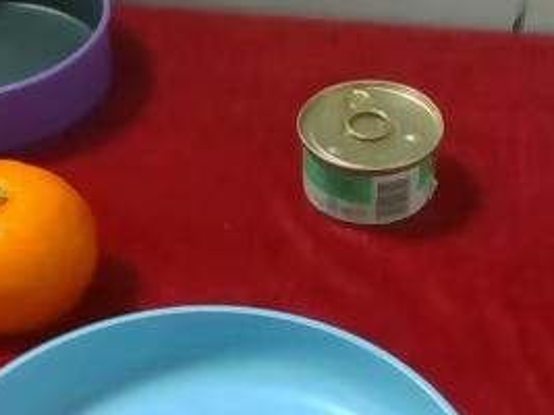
The surface at (287, 69) is less than 150 centimetres from camera, true? True or false? True.
How far off is the surface at (501, 326) from the surface at (185, 148)? Tell me briefly. I'd say 18.0 centimetres.
From this vantage point, how far off is the surface at (501, 326)? Tell me briefly. That's 50.1 centimetres.
If you measured straight from the surface at (287, 69) to the surface at (121, 270) with a ruler, what would you get? Tell me briefly. I get 16.4 centimetres.
Please determine how far apart the surface at (318, 127) and the surface at (196, 175) are. Tell me briefly. approx 6.7 centimetres
Compute the depth of the surface at (465, 266) in camera coordinates. Tell me briefly. It's about 53.0 centimetres away.
how about the surface at (196, 175), is it farther than 80 centimetres from the camera
True or false? False.
